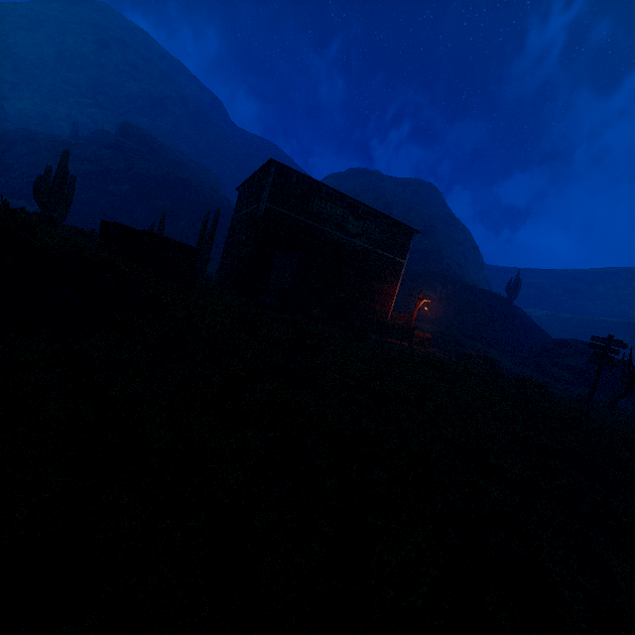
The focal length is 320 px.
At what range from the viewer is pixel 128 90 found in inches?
3022

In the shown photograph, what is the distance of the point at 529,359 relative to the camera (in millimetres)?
29812

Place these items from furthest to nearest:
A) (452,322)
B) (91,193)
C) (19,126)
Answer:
1. (19,126)
2. (91,193)
3. (452,322)

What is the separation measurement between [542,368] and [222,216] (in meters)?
41.4

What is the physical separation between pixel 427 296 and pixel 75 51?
10137cm

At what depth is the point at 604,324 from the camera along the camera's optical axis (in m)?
55.7

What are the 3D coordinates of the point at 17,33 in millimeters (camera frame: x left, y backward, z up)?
(66822, -70688, 63287)

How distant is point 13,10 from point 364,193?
95.7m

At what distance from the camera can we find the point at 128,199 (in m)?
39.3

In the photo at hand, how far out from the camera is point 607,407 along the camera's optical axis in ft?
55.5

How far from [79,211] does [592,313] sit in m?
99.5

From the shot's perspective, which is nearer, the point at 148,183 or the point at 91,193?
the point at 91,193

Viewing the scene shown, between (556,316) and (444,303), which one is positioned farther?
(556,316)

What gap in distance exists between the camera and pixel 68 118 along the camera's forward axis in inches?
2485

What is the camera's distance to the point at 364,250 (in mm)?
19328

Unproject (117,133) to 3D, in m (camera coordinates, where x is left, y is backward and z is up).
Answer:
(30.60, -48.59, 28.17)

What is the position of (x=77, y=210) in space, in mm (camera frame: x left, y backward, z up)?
(27192, -36031, 12104)

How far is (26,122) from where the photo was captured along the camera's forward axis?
5934 cm

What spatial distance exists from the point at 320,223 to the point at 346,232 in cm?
173

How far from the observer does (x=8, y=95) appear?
61719mm

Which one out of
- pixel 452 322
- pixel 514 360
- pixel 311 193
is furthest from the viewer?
pixel 452 322

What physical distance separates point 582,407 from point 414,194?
57.0 m

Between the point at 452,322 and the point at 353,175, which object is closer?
the point at 452,322
